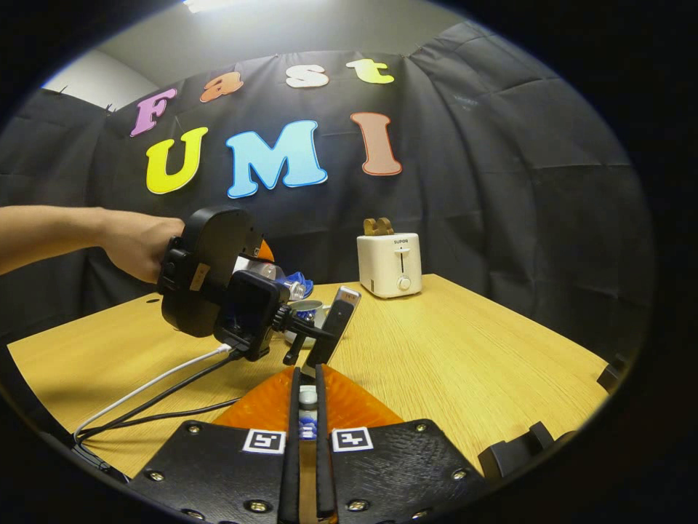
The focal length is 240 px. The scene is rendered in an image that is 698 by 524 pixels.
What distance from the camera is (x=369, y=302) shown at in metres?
0.532

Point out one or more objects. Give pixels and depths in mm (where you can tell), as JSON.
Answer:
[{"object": "tabletop", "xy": [457, 364], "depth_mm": 238}, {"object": "teapot", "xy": [304, 311]}, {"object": "toaster", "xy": [389, 263], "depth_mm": 525}]

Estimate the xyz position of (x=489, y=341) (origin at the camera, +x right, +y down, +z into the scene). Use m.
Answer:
(0.209, 0.124, 0.274)

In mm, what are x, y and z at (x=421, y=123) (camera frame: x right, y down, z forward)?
(323, -625, 756)

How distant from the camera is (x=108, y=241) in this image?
0.394 ft

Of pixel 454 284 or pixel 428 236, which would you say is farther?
pixel 428 236

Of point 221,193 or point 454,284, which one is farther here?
point 221,193

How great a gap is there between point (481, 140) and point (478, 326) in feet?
2.386

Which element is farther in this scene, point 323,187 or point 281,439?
point 323,187

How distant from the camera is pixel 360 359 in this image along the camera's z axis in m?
0.285

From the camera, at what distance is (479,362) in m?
0.230

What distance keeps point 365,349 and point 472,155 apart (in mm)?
815

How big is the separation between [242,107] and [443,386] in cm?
111.2

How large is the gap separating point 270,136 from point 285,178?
0.698 feet

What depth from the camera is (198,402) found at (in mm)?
167

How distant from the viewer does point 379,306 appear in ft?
1.650

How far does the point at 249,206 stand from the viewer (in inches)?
27.54

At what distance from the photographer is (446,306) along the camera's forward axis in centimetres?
45.1
